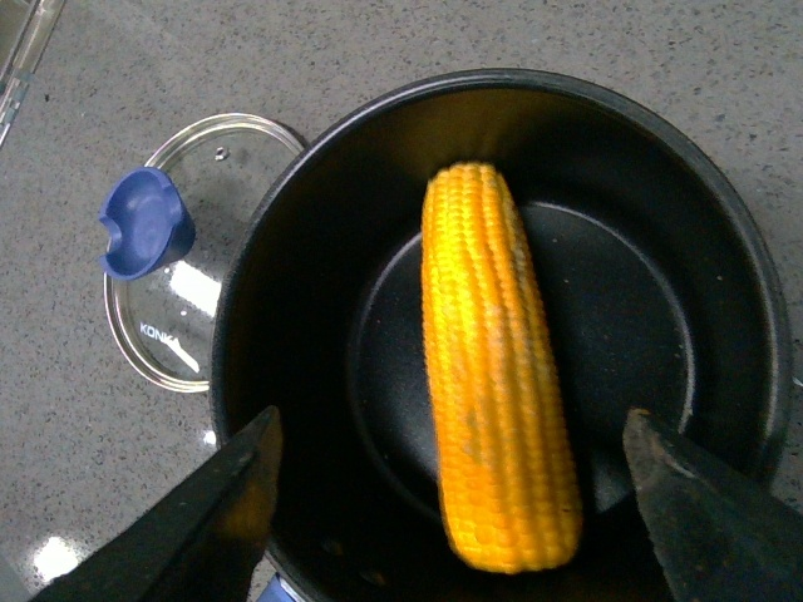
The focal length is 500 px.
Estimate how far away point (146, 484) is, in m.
0.30
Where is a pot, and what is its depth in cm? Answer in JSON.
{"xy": [656, 272], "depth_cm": 19.4}
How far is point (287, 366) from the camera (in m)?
0.21
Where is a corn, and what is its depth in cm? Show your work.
Pixel: (511, 508)
Opposite edges: (462, 165), (520, 571)
Span in pixels = sqrt((520 - 462)^2 + (571 - 165)^2) = 410 px
Real span ≈ 14.9 cm
Distance from the camera = focal length * real span / span in pixels = 500 * 14.9 / 410 = 18.2 cm
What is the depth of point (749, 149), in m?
0.20
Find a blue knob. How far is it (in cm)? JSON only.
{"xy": [146, 218], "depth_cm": 26.3}
